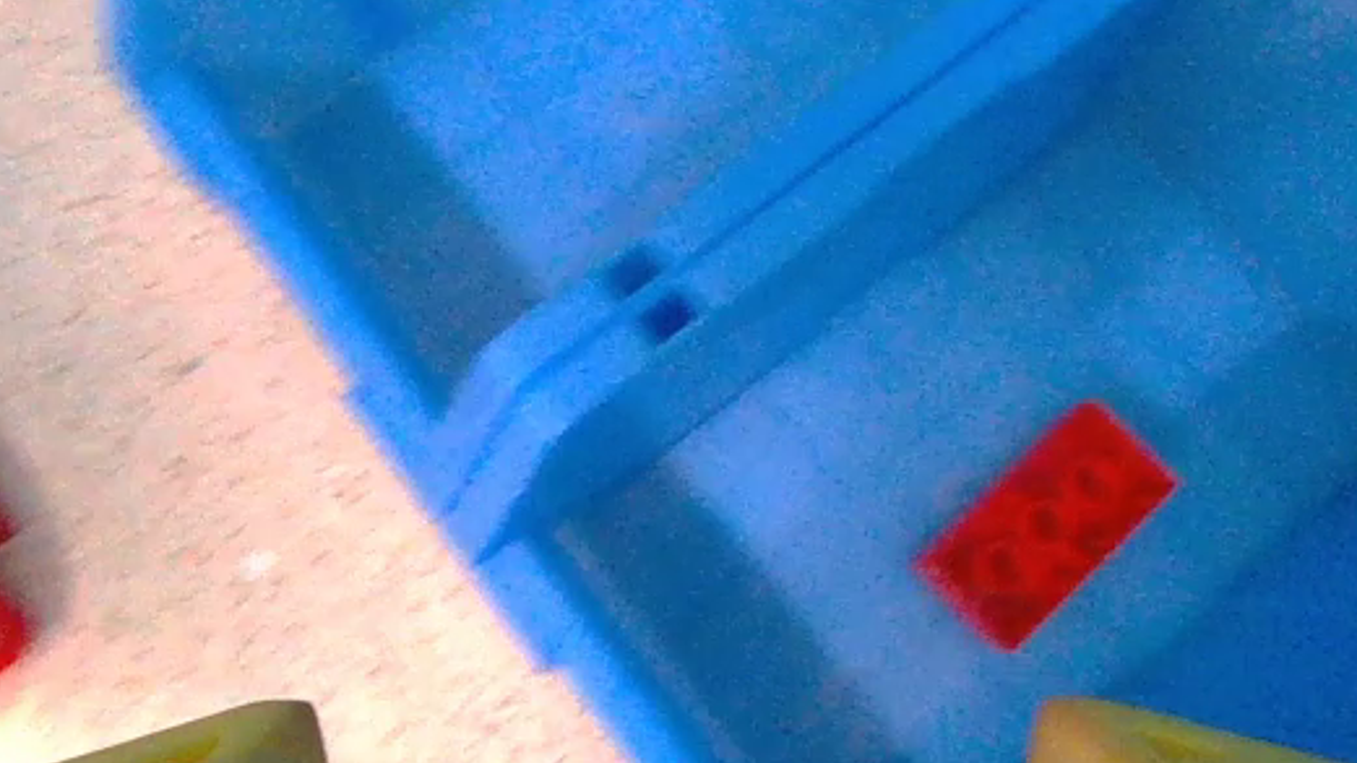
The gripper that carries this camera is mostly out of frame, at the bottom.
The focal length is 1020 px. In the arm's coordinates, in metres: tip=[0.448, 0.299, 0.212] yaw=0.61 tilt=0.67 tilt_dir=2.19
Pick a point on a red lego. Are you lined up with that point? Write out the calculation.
Red lego: at (1053, 519)
Going straight down, the gripper lands at: (677, 647)
Offset right in the picture: about 0.099 m
Offset up in the picture: about 0.033 m
Picture right, in the arm's axes = (cos(yaw), sin(yaw)) = (cos(0.61), sin(0.61)) = (0.820, 0.573)
Picture up, in the arm's axes = (-sin(yaw), cos(yaw)) = (-0.573, 0.820)
Move = offset right * picture right + offset up * picture up = 0.099 * (0.820, 0.573) + 0.033 * (-0.573, 0.820) = (0.062, 0.084) m
Target = tip + move = (0.448, 0.299) + (0.062, 0.084) = (0.510, 0.383) m
Distance to move = sqrt(0.062^2 + 0.084^2) = 0.104 m
Lined up (within 0.02 m)? 0.104 >= 0.02, so no
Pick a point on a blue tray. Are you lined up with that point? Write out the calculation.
Blue tray: at (480, 11)
Going straight down, the gripper lands at: (677, 647)
Offset right in the picture: about -0.060 m
Offset up in the picture: about 0.195 m
Picture right, in the arm's axes = (cos(yaw), sin(yaw)) = (cos(0.61), sin(0.61)) = (0.820, 0.573)
Picture up, in the arm's axes = (-sin(yaw), cos(yaw)) = (-0.573, 0.820)
Move = offset right * picture right + offset up * picture up = -0.060 * (0.820, 0.573) + 0.195 * (-0.573, 0.820) = (-0.161, 0.126) m
Target = tip + move = (0.448, 0.299) + (-0.161, 0.126) = (0.287, 0.425) m
Distance to move = sqrt((-0.161)^2 + 0.126^2) = 0.204 m
Lined up (within 0.02 m)? 0.204 >= 0.02, so no
